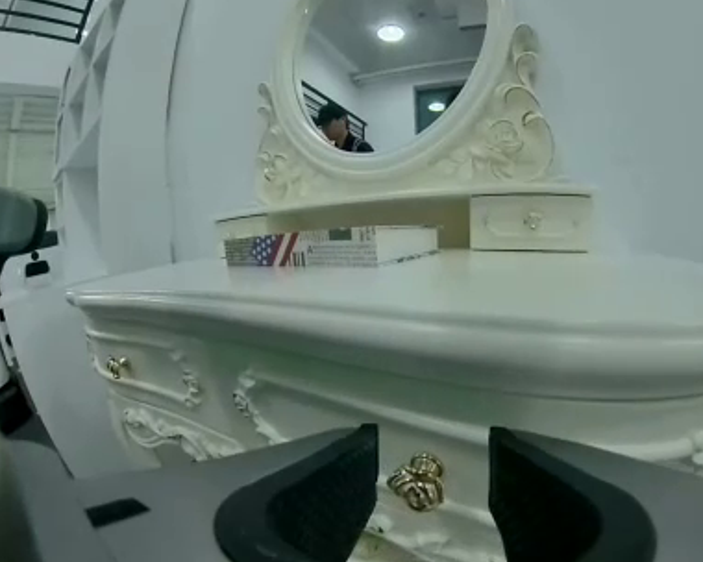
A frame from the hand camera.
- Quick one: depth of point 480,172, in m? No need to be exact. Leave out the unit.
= 0.44
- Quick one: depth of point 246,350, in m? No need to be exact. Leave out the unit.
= 0.19
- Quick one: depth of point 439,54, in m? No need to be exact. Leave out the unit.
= 0.47
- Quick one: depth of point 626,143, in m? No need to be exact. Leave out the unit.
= 0.30
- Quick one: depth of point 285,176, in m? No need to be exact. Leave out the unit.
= 0.64
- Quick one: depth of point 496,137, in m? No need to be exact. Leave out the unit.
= 0.41
